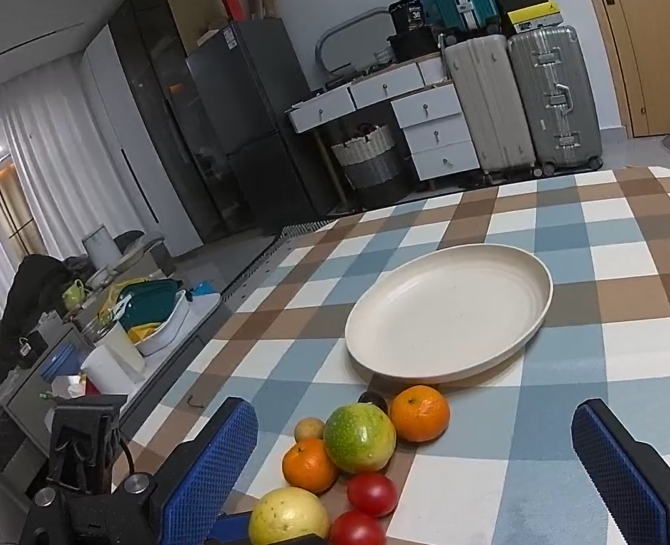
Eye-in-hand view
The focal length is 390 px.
What depth does the camera see the spot at column 333, row 276 at? A rough figure will do. -> 0.6 m
How far away does the spot at column 208, row 81 sit from the point where this was shot? A rough figure will do. -> 2.8 m
What depth does the camera see the spot at column 605, row 10 at? A rough figure will do. -> 1.6 m
Pick the farther one: the spot at column 301, row 187 or the spot at column 399, row 79. -> the spot at column 301, row 187
Is the spot at column 320, row 32 more remote from the camera than the spot at column 609, row 463? -> yep
